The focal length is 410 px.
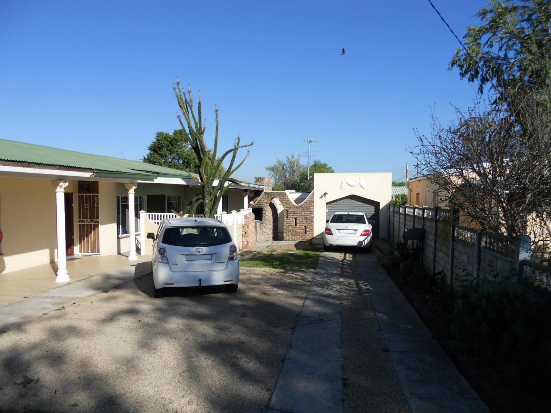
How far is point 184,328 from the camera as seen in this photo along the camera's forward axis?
6.17 m

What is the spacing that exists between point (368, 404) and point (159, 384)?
2.15 metres

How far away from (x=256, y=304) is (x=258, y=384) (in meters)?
3.25

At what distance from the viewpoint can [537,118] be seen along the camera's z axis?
238 inches

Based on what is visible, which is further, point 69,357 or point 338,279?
point 338,279

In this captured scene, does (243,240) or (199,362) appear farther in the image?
(243,240)

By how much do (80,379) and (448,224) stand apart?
660 centimetres

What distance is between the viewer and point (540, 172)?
589 cm

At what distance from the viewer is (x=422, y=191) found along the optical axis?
23.3m

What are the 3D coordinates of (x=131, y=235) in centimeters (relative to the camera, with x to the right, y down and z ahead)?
(-437, 89, 1252)

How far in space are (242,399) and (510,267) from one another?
3.39 metres

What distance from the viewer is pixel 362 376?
462cm

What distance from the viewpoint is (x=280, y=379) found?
449 cm

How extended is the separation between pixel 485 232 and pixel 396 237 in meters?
10.4

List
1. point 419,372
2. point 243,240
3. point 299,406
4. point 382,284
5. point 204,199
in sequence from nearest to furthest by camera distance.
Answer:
point 299,406 < point 419,372 < point 382,284 < point 204,199 < point 243,240

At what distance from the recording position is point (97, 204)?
1281 centimetres

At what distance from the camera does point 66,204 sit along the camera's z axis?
12.6m

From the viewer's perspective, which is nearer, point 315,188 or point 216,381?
point 216,381

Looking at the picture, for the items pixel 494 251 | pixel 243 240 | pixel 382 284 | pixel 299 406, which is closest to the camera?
pixel 299 406

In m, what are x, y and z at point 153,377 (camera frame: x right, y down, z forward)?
(-1.34, 1.88, 4.52)

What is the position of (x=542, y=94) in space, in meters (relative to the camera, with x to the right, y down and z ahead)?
(5.41, -2.26, 8.34)

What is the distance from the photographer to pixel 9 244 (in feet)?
33.0

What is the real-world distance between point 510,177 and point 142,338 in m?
5.85
